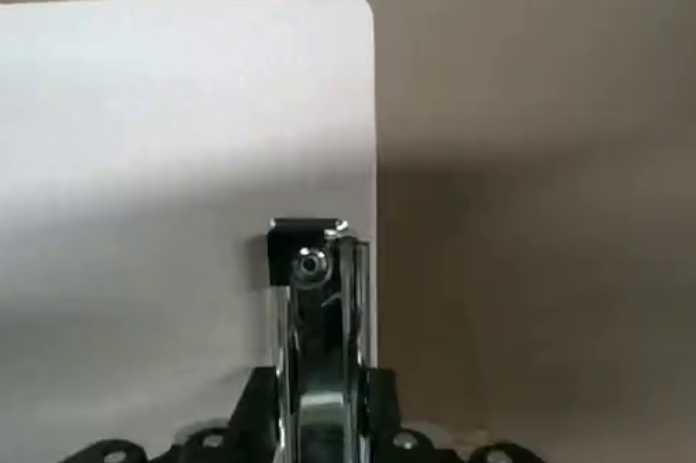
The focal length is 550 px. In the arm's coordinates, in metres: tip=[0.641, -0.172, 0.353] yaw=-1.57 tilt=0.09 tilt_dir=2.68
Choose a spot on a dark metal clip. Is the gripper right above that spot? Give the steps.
Dark metal clip: pixel (313, 362)
Where the gripper would land: (325, 397)
Gap right in the image ≈ -0.003 m
Gap up in the image ≈ 0.013 m
Image right, in the arm's axes = (cos(yaw), sin(yaw)) = (cos(-1.57), sin(-1.57)) = (0.001, -1.000)
Image up, in the arm's axes = (-sin(yaw), cos(yaw)) = (1.000, 0.001)
Move = gap right × image right + gap up × image up = -0.003 × (0.001, -1.000) + 0.013 × (1.000, 0.001) = (0.013, 0.003) m
New position = tip + move = (0.641, -0.172) + (0.013, 0.003) = (0.654, -0.169) m
Length of the move = √(0.013² + 0.003²) = 0.013 m
Lined up (within 0.02 m)? 0.013 < 0.02, so yes
